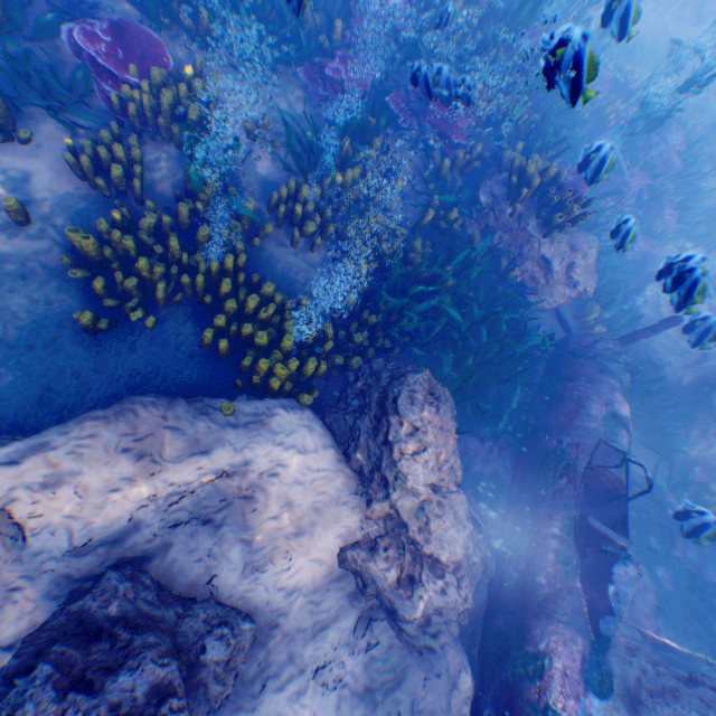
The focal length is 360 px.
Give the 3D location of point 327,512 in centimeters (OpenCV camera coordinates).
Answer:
(-34, 170, 393)

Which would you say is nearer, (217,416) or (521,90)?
(217,416)

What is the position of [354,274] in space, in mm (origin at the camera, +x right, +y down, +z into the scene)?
(-61, -1291, 5547)

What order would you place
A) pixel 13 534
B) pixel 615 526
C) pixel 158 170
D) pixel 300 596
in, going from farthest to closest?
1. pixel 158 170
2. pixel 615 526
3. pixel 300 596
4. pixel 13 534

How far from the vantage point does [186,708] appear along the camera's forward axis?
2508 millimetres

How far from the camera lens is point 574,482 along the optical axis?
464 cm

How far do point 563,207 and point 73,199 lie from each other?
7571 mm

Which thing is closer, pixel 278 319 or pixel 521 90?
pixel 278 319

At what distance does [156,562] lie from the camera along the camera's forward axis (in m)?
3.32

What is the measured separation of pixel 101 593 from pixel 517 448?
223 inches

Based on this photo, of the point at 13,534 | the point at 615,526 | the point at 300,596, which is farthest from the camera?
the point at 615,526

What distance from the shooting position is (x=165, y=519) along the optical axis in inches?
135

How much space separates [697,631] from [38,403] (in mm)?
9096

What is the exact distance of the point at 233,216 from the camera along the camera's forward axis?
520cm

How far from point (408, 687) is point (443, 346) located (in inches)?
181

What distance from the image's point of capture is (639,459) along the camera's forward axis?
756 cm

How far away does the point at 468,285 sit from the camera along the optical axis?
6.34 meters

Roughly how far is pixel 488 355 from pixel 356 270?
2.49 meters

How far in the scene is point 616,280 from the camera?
977 centimetres

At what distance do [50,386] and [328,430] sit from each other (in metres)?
3.11

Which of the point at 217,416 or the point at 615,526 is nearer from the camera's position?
the point at 217,416

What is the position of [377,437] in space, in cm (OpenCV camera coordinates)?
(23, 94, 421)

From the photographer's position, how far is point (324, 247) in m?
5.97
